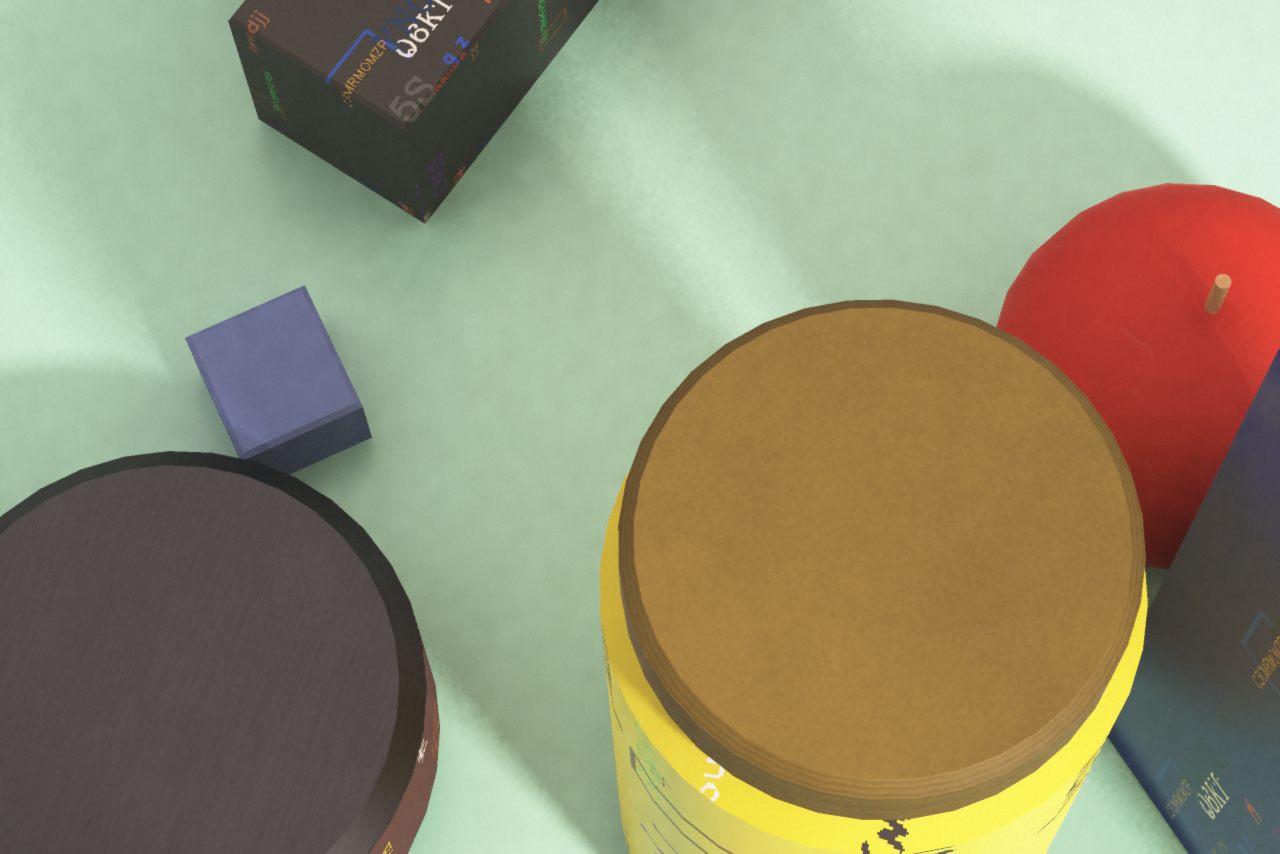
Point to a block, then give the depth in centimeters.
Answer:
(280, 384), 50.3 centimeters

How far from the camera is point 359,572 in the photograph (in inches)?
18.59

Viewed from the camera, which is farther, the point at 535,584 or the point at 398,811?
the point at 535,584

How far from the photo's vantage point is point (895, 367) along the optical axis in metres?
0.367

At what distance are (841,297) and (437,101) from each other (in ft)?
0.270

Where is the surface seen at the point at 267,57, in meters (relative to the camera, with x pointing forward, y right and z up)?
(0.508, -0.065, 0.065)

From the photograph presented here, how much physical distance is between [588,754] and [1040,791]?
143mm

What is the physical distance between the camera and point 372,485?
0.515 m

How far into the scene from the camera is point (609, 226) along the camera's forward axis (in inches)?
20.93

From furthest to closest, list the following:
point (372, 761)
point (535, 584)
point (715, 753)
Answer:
point (535, 584), point (372, 761), point (715, 753)

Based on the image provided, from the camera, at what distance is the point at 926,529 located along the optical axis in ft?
1.179

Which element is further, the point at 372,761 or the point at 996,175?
the point at 996,175

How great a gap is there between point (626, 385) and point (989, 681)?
0.178 meters

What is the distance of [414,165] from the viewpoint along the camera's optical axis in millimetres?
509

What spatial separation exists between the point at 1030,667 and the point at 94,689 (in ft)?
0.580

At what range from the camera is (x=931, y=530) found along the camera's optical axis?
1.178ft

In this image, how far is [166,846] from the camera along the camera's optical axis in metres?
0.457

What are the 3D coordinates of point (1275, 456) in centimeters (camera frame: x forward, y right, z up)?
(35.9, 7.9, -0.4)
